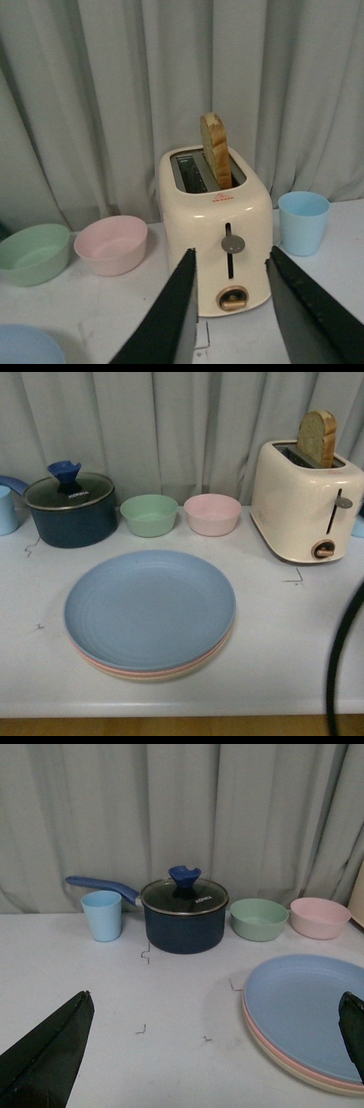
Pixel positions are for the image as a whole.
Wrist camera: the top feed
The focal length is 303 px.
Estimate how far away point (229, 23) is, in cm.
41.1
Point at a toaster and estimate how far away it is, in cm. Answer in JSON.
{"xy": [217, 227], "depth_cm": 32.3}
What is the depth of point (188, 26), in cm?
42.5
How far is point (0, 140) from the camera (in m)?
0.462
